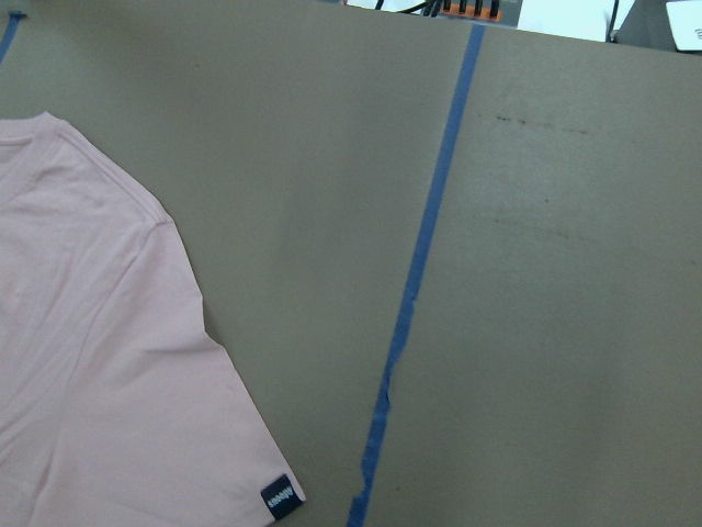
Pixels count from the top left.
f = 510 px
* **the spot at pixel (197, 436) camera range (inches):** 13
* **range to the spot at pixel (441, 388) (inches):** 13
* **the spot at pixel (113, 280) distance to camera (inches):** 15
* **which farther the spot at pixel (581, 492) or the spot at pixel (153, 333):** spot at pixel (153, 333)
* **the spot at pixel (41, 440) range from camera (inches):** 13
* **the spot at pixel (544, 193) camera depth (inches):** 14
